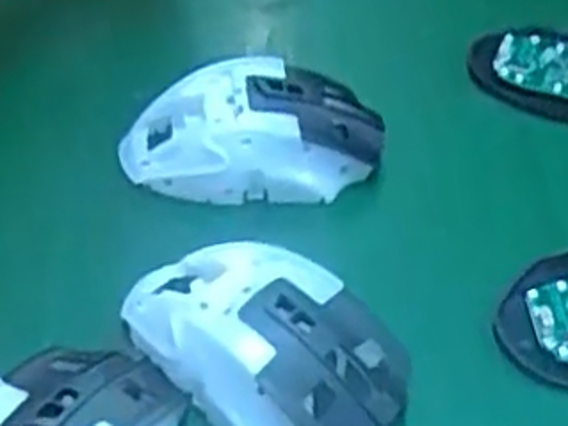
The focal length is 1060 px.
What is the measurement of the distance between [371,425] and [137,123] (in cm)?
18.9

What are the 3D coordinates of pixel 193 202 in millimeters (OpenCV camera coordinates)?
(-40, -4, 468)

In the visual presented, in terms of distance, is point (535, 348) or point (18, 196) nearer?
point (535, 348)

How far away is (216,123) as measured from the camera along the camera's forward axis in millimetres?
459

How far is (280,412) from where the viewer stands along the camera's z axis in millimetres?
367

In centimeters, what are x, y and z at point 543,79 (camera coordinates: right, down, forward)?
(12.8, -6.6, 53.0)

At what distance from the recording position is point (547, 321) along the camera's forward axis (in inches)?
16.16

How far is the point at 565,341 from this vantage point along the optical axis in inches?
15.92

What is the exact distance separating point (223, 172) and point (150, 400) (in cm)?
12.6

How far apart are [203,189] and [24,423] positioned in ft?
0.512

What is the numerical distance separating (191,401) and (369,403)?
0.064 metres

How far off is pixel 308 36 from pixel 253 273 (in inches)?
9.50

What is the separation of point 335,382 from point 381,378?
0.017 meters

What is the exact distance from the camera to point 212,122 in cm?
46.2

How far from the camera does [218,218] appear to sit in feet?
1.579

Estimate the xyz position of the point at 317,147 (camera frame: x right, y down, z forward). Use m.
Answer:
(0.015, -0.028, 0.460)

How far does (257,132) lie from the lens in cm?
46.3

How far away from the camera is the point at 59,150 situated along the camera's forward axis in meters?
0.592

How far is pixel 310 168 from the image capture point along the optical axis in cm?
46.3
